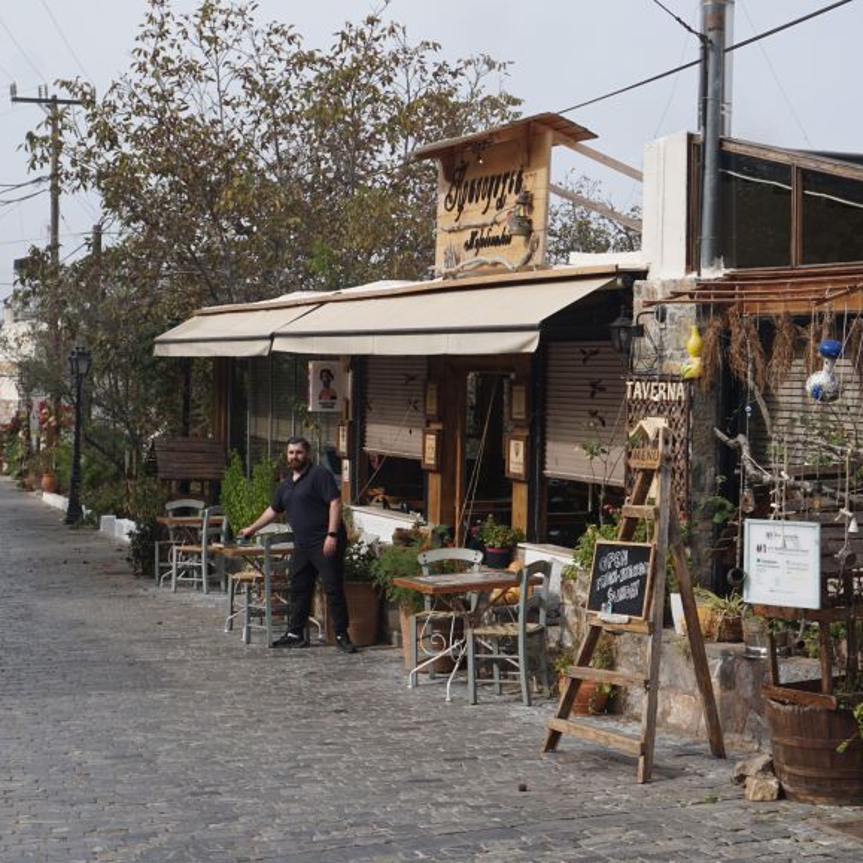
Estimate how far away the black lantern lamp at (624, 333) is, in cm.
1046.1
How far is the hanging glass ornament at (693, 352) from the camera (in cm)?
972.7
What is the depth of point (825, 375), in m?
8.336
